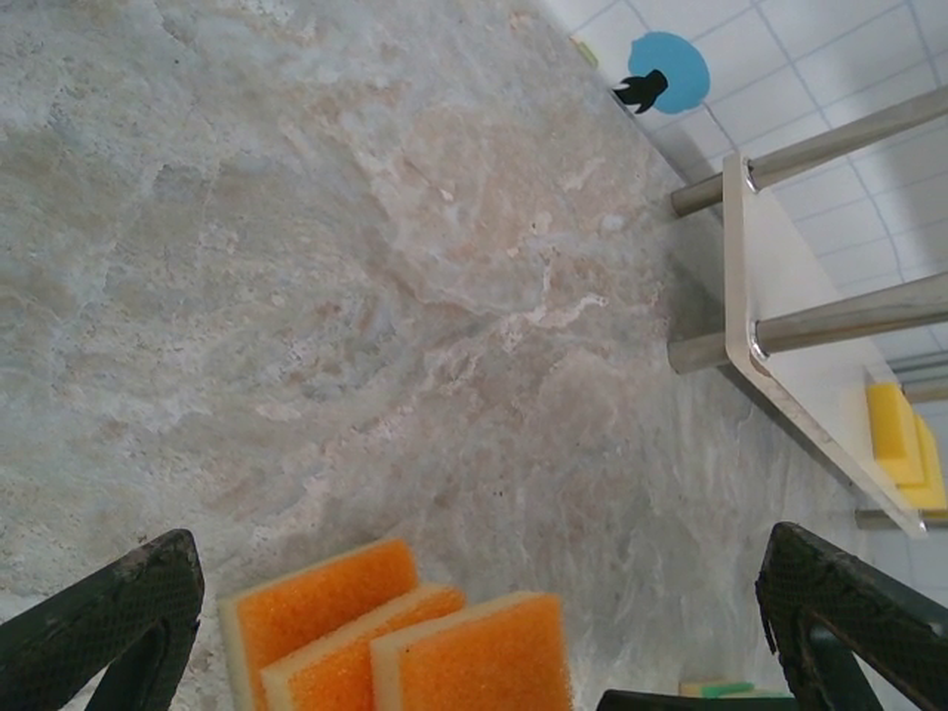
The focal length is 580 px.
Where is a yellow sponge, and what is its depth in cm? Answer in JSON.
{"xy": [896, 451], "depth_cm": 56.5}
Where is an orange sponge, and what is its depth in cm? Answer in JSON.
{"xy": [492, 655], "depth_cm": 18.5}
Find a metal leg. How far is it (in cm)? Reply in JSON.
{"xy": [815, 151], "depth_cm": 43.8}
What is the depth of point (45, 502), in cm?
16.5
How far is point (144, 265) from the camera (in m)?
0.197
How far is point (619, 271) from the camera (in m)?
0.425
